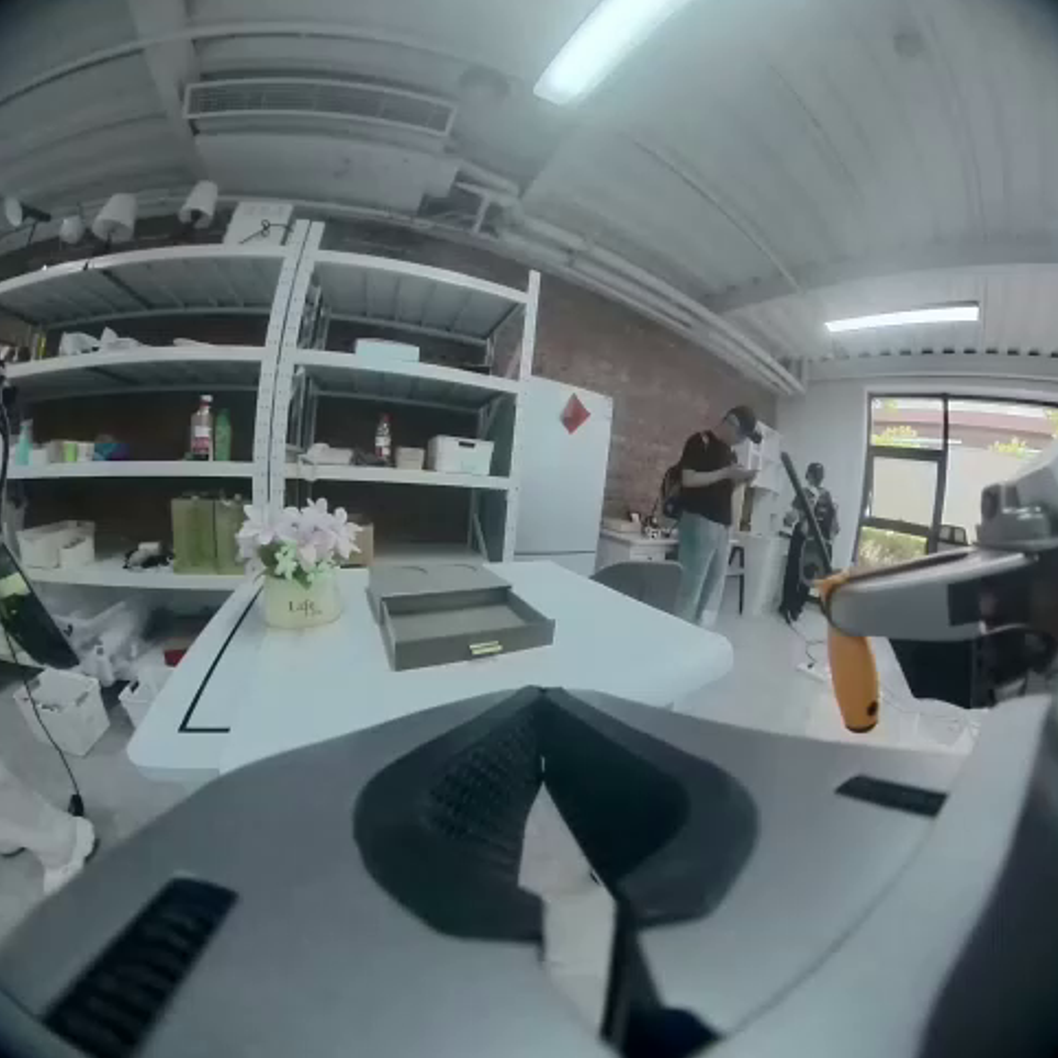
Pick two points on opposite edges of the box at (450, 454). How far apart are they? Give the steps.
Real span: about 25.6 cm
Edges: (429, 452), (490, 458)
Apparent span = sqrt((490 - 429)^2 + (458 - 452)^2) = 61 px
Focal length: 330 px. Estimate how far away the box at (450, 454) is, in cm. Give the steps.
Distance = focal length * real span / apparent span = 330 * 25.6 / 61 = 138.5 cm
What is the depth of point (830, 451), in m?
3.204
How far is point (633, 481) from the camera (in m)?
2.632
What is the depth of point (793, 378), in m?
2.956
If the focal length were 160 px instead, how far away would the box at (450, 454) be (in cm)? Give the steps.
Distance = focal length * real span / apparent span = 160 * 25.6 / 61 = 67.1 cm
